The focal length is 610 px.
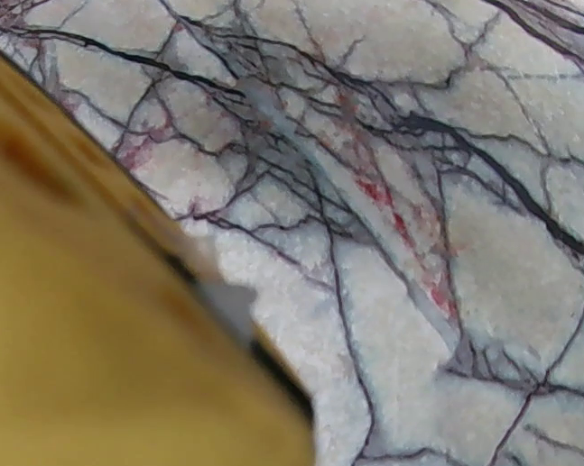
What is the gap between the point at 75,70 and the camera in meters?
0.309

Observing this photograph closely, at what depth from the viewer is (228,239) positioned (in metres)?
0.240

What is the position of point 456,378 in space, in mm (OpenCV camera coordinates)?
(58, 47, 199)

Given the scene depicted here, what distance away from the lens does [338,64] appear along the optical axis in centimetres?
27.5

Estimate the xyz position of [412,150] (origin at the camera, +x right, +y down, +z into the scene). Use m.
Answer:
(0.050, -0.034, 0.245)

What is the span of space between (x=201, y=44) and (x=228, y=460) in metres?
0.289

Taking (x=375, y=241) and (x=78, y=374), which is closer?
(x=78, y=374)

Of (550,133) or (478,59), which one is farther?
(478,59)

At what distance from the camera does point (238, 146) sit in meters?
0.261

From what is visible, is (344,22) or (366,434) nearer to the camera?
(366,434)

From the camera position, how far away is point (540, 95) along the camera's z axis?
25.0cm

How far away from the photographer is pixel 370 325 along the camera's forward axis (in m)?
0.213

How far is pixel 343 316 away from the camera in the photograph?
0.216 meters

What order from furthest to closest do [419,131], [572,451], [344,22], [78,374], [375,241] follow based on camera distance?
[344,22] → [419,131] → [375,241] → [572,451] → [78,374]

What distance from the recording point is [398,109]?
0.842 feet

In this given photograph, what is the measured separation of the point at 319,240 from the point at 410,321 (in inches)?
1.86

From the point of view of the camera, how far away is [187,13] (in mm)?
314

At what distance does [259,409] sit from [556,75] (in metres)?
0.269

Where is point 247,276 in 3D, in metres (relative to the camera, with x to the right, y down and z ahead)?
(-0.017, 0.016, 0.230)

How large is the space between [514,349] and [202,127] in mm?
162

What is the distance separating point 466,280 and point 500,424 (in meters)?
0.053

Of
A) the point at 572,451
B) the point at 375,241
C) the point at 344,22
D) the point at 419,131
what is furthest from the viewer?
the point at 344,22

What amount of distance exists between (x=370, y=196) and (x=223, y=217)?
6.0cm
